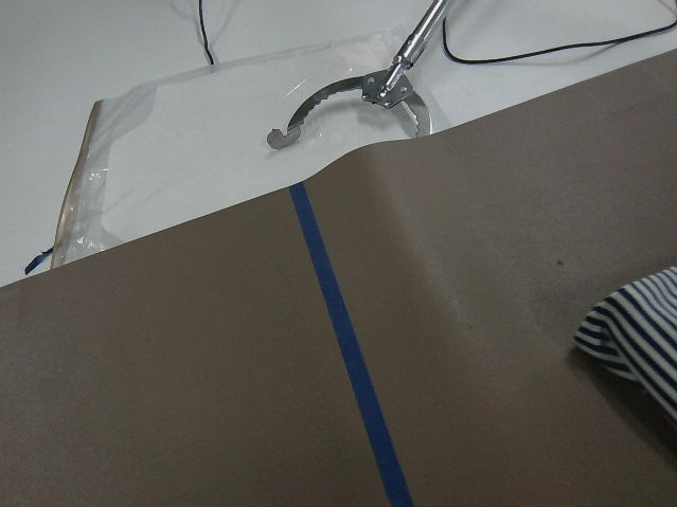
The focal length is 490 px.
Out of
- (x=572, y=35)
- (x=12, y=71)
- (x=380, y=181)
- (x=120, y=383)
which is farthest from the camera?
(x=12, y=71)

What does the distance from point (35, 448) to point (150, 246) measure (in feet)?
0.43

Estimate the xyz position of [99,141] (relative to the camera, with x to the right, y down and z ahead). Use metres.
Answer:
(-0.262, -0.123, 0.539)

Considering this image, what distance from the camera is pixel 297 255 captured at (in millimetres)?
298

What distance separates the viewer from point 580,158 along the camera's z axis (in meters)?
0.30

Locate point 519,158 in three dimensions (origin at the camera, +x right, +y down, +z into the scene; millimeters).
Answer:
(112, -59, 305)

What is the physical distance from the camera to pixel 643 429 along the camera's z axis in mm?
216

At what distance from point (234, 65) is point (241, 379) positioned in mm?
425

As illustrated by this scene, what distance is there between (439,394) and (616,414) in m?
0.08

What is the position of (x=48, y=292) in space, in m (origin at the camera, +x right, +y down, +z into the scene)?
(-0.189, 0.026, 0.320)

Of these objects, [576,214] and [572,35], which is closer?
[576,214]

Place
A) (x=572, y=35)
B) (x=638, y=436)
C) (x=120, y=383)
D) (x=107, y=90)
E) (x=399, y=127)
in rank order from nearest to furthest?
(x=638, y=436) < (x=120, y=383) < (x=399, y=127) < (x=572, y=35) < (x=107, y=90)

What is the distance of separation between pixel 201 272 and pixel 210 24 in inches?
17.78

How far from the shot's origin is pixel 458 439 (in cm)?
22.8

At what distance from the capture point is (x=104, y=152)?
1.725ft

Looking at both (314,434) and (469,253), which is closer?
(314,434)

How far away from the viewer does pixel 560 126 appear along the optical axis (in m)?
0.31

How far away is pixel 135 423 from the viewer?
26.3 centimetres

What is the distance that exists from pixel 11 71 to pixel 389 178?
0.61 metres

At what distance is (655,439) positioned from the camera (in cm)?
21.3

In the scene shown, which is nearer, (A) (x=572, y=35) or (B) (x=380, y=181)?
(B) (x=380, y=181)

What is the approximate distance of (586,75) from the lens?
18.73 inches
